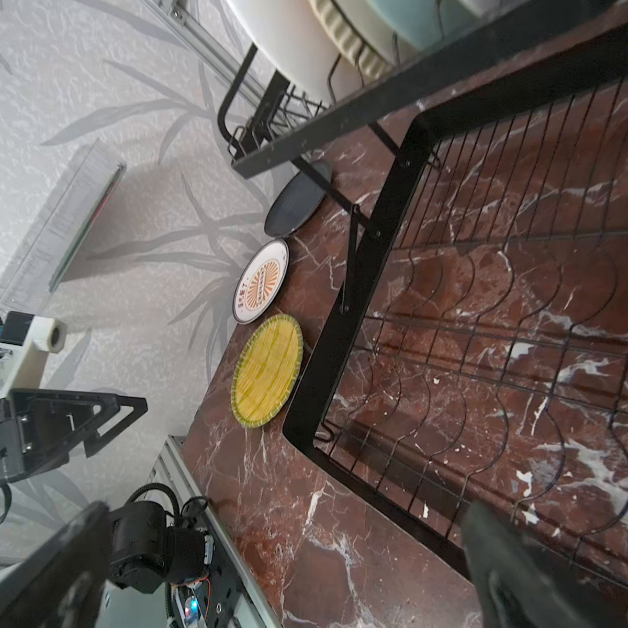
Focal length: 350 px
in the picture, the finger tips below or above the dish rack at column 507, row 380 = below
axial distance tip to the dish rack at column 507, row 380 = 19.2 cm
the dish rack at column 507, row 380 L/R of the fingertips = right
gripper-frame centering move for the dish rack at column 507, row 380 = right 19.3 cm and down 9.7 cm
